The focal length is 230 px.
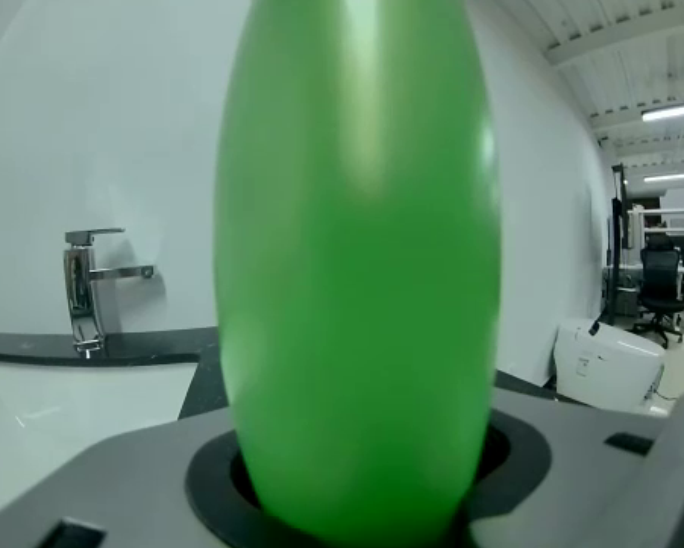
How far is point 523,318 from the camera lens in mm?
818

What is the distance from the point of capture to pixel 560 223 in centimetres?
97.4

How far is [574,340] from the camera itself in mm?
874

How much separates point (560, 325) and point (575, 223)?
0.774 metres

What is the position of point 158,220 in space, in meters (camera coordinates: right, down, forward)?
(-0.314, -0.088, 0.334)

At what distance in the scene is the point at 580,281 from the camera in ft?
4.086

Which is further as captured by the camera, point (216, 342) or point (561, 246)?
point (561, 246)

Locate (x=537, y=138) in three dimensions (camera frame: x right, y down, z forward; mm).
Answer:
(1004, -713, 831)

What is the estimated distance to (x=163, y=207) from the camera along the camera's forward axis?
0.335m

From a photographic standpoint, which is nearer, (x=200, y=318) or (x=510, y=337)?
(x=200, y=318)

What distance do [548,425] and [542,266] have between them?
1230mm

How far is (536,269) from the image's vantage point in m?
0.839

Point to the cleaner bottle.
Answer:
(358, 217)

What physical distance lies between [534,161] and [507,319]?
0.783m

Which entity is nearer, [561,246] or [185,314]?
[185,314]

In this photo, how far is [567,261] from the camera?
106.6 centimetres

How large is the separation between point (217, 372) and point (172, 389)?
50 millimetres

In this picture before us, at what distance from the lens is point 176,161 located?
0.334m
